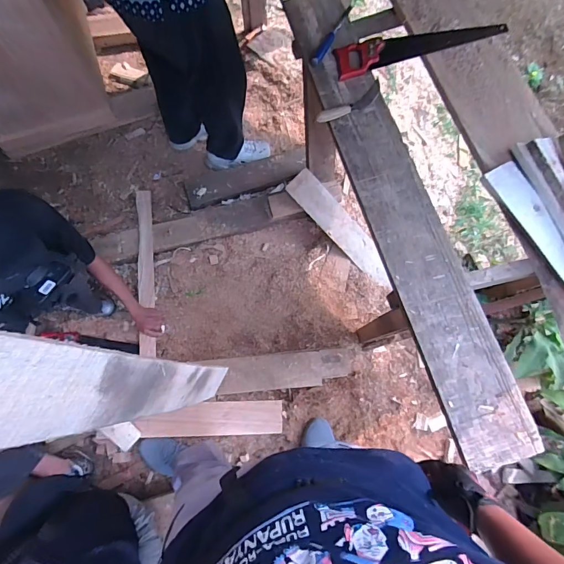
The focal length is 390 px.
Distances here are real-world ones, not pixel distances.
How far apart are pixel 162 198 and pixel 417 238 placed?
111.4 centimetres

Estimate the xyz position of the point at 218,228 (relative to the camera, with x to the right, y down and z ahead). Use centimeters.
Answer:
(-24.6, -20.8, 150.1)

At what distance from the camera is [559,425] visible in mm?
1338

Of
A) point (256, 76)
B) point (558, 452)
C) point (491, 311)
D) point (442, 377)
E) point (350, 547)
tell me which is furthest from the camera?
point (256, 76)

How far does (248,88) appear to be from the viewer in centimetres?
173.9

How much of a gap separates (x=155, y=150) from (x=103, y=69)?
466 mm

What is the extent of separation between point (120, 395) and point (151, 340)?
969mm

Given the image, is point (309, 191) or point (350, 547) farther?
point (309, 191)

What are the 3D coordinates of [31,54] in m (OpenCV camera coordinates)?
(-0.792, -0.719, 1.218)

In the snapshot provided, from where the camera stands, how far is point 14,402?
275 mm

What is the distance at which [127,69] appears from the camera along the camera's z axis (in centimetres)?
172.2

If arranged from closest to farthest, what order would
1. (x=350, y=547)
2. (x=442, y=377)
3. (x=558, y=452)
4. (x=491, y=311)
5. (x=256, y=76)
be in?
(x=350, y=547) → (x=442, y=377) → (x=558, y=452) → (x=491, y=311) → (x=256, y=76)

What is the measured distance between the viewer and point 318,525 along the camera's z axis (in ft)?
1.047

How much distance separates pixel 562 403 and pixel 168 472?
1205 mm

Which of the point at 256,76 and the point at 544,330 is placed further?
the point at 256,76

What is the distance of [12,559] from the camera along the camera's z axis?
910 millimetres

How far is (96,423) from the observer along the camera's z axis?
410mm

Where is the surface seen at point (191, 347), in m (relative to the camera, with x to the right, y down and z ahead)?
(-0.333, 0.242, 1.421)

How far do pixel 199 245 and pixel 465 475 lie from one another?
115.1 centimetres

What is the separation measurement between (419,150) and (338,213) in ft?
2.859

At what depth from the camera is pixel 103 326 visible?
139.3 centimetres

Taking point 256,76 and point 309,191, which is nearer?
point 309,191

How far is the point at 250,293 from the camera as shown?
4.848 ft
